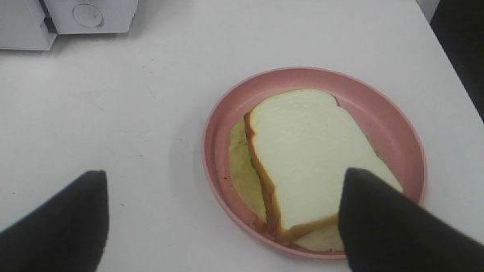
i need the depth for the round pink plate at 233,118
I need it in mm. 435 millimetres
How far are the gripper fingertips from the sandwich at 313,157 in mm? 248 millimetres
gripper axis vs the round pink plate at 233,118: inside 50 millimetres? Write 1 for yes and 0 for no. 0
